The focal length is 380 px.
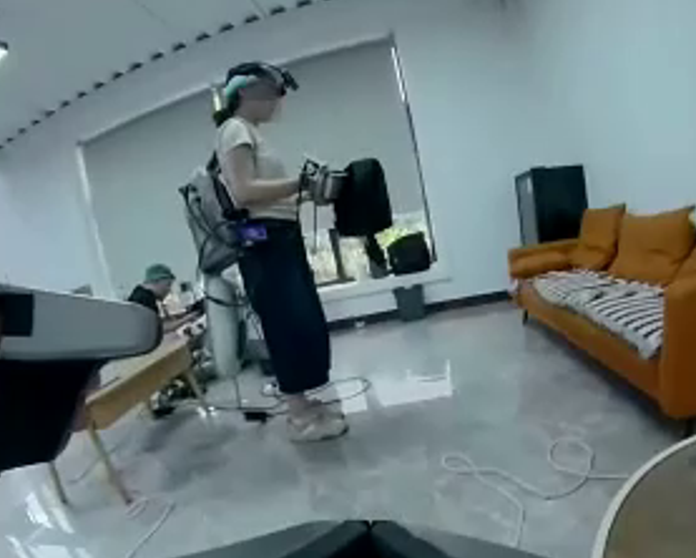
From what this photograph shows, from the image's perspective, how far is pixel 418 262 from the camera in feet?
11.325

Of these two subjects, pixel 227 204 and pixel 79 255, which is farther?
pixel 79 255

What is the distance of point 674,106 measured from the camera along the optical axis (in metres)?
1.391

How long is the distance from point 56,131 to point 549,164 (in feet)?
16.768

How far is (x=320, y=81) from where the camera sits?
11.424 ft

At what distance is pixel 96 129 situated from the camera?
3.742 m

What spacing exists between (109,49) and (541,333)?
165.89 inches

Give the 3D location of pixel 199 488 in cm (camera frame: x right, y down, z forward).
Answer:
(-60.2, 81.2, 132.7)

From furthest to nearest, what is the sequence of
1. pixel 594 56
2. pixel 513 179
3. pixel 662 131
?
1. pixel 513 179
2. pixel 594 56
3. pixel 662 131

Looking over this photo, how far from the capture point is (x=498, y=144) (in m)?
3.161

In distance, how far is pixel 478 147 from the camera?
320.3 cm

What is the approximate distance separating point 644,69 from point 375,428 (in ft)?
7.233

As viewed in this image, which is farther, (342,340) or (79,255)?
(79,255)

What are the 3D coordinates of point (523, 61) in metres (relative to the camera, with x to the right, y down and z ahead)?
(1.488, -1.941, 3.003)

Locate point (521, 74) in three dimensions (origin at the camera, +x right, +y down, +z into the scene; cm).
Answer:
(146.8, -182.6, 302.8)

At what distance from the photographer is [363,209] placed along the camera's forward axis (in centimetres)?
143.5

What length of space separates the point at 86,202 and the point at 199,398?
3106mm

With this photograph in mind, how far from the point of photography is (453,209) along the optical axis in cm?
332.1

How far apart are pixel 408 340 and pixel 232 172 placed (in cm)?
183.5

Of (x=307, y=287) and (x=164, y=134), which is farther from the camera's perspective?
(x=164, y=134)

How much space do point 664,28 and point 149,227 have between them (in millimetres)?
4445

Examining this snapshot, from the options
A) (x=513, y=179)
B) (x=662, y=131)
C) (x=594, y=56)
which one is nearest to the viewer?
(x=662, y=131)

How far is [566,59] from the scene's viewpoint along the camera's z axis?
229.0 cm
